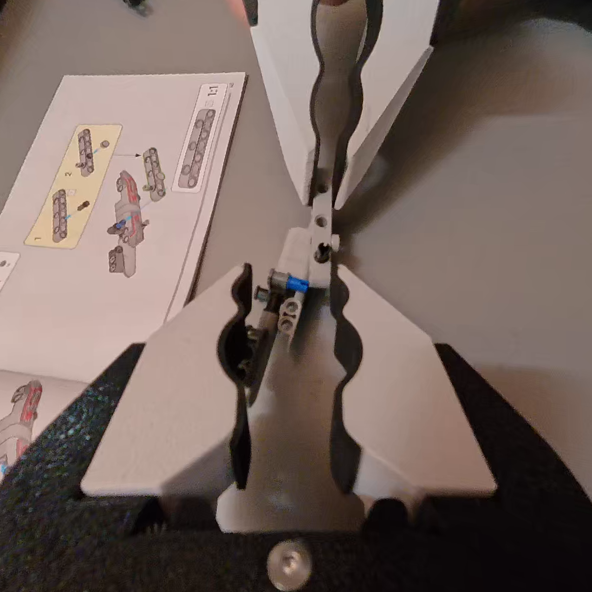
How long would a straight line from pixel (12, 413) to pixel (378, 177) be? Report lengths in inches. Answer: Roughly 7.8 inches
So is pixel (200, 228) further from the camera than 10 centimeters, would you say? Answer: Yes
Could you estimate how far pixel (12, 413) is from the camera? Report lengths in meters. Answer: Roughly 0.150 meters
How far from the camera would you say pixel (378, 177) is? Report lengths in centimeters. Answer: Roughly 19.8 centimeters
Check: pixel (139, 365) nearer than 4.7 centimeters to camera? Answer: No
